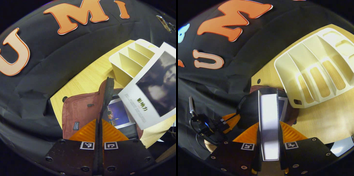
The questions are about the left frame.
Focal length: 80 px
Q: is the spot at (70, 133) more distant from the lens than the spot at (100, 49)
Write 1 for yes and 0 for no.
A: 0
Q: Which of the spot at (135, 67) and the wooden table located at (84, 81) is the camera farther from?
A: I think the wooden table located at (84, 81).
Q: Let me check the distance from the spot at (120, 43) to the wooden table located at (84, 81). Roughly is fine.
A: The distance is about 59 cm.
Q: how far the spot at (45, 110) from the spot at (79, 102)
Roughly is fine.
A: Just about 36 cm.
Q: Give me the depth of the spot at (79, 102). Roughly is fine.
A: It's about 38 cm away.
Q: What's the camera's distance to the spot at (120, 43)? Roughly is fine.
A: 64 cm.
